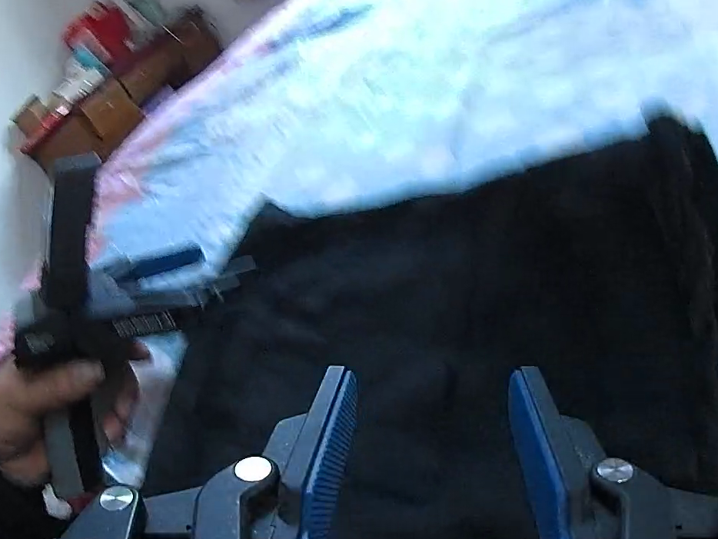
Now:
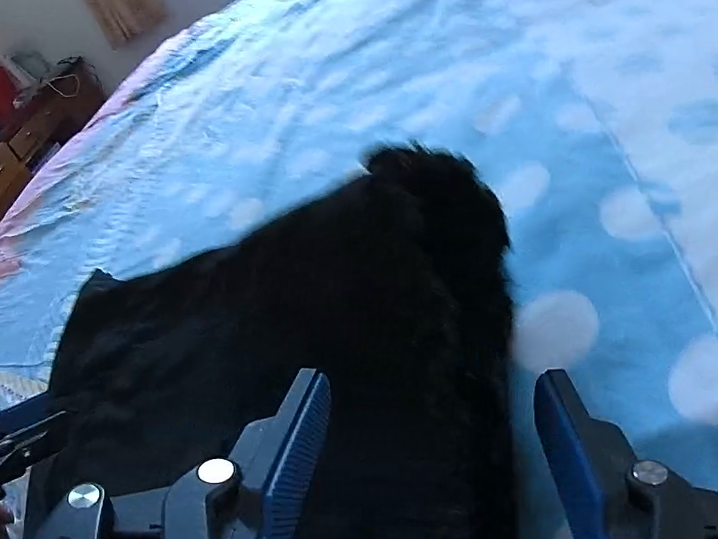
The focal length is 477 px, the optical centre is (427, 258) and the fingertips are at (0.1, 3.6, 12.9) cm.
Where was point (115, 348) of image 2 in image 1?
[309, 269]
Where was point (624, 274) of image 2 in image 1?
out of view
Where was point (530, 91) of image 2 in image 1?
[712, 93]
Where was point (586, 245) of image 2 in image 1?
out of view
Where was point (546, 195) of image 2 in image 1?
out of view
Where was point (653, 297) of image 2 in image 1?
out of view
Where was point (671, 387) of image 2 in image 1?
out of view
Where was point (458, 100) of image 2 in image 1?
[645, 91]
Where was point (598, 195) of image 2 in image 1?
out of view
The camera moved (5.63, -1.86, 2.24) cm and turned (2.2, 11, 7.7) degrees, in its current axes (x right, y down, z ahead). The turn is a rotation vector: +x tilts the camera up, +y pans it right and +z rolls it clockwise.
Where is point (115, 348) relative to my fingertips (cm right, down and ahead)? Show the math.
In image 1: (309, 269)
Lens distortion: too large to triangulate
Estimated depth: about 21.6 cm
Right of the camera: about -17.0 cm
Down from the camera: about 4.9 cm
From the fingertips = (right, down, depth) - fingertips = (-17.0, 4.9, 21.6) - (0.1, 3.6, 12.9) = (-17.1, 1.3, 8.7) cm
Would closing now pinch that exact spot? no
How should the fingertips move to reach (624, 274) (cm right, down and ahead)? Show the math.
In image 1: out of view, so can't triangulate
Estimated depth: about 14.6 cm
Right of the camera: about 6.4 cm
Down from the camera: about 0.5 cm
From the fingertips = (right, down, depth) - fingertips = (6.4, 0.5, 14.6) - (0.1, 3.6, 12.9) = (6.3, -3.1, 1.7) cm
Would closing now pinch that exact spot? no
